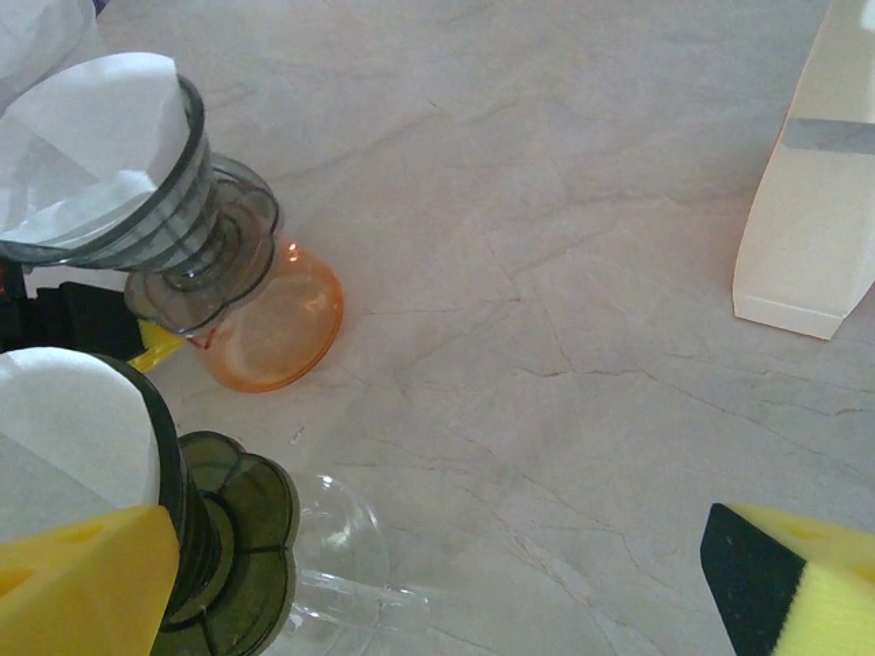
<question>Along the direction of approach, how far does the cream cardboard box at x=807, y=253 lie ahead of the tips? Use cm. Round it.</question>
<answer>20</answer>
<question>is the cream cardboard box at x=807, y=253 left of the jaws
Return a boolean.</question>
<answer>False</answer>
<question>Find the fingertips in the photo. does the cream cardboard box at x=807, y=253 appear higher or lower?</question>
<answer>Higher</answer>
